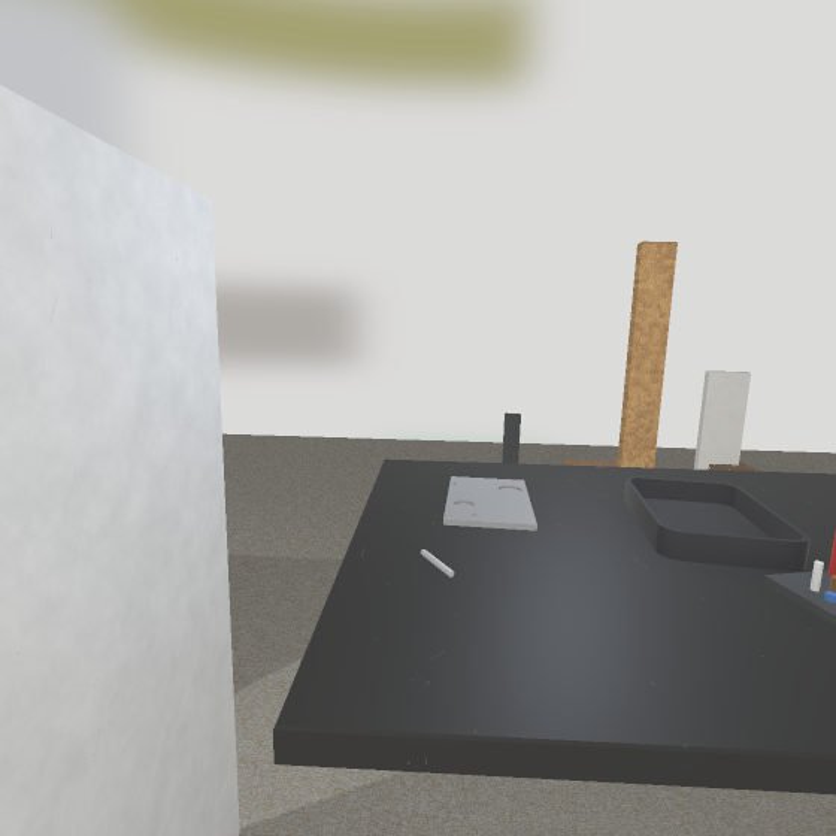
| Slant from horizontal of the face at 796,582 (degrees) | 1 |
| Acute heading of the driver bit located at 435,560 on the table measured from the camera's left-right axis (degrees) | 61 |
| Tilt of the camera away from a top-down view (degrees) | 80 |
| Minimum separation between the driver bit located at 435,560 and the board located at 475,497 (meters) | 0.095 |
